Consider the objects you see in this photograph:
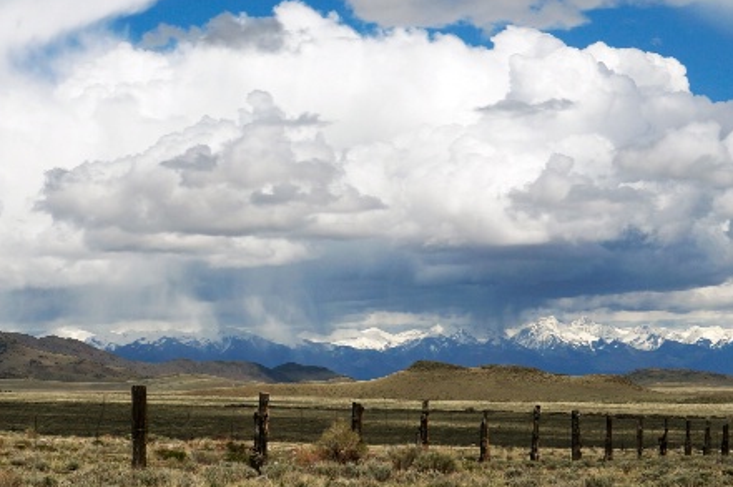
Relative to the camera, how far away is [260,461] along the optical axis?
1231 inches

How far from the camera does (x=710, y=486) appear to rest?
97.3 feet

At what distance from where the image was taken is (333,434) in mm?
36679

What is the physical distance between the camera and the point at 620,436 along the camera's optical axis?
76.4 m

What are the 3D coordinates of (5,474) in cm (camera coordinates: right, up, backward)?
(-942, -604, -2805)

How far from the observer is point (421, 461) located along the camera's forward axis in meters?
34.4

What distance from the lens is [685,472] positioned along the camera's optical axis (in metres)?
32.8

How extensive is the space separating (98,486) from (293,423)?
2106 inches

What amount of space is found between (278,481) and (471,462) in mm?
11633

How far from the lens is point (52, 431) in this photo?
63298 millimetres

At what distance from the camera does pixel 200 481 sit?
26647 millimetres

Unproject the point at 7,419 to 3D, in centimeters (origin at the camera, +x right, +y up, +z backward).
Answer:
(-2557, -1257, -7635)

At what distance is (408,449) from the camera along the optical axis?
37.2m

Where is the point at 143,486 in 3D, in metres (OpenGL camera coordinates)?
(-5.38, -5.85, -26.13)
